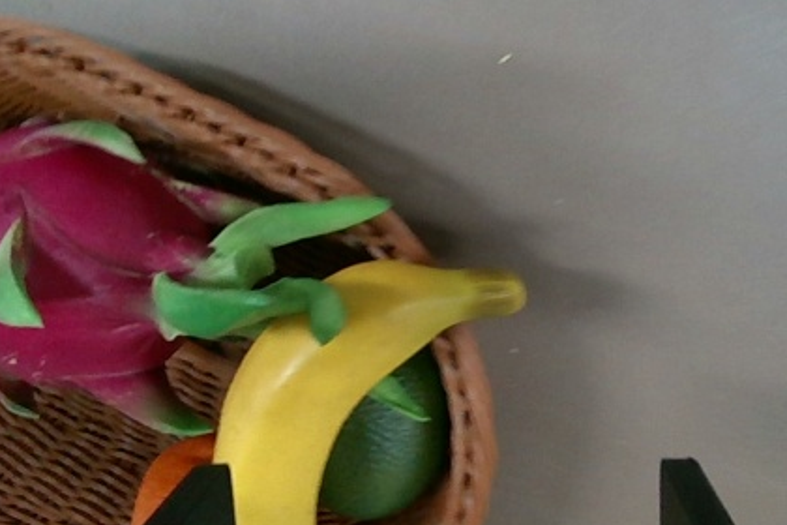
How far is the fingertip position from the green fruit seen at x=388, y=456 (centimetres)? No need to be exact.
12
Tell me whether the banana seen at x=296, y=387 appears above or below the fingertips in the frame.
above
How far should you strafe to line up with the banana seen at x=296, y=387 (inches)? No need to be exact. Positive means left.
2
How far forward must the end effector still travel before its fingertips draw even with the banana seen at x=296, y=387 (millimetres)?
74
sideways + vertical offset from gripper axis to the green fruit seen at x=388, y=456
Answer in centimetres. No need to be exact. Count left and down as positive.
3, 5
